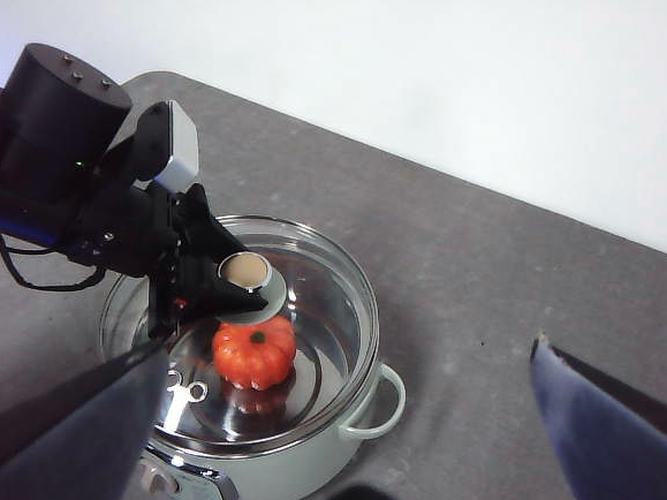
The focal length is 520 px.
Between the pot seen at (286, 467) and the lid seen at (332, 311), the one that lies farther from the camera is the lid.
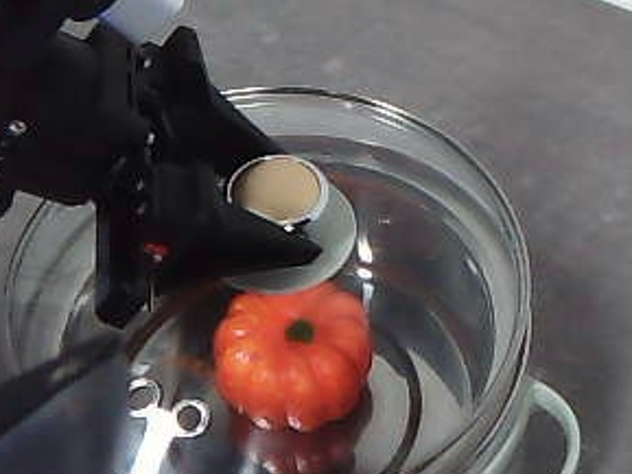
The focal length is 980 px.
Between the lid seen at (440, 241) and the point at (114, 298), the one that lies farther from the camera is the lid seen at (440, 241).
